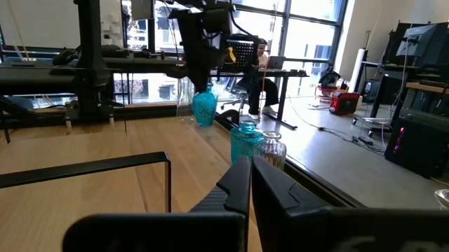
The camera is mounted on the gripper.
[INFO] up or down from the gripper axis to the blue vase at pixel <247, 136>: down
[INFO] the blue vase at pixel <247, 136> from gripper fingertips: 33.9 cm
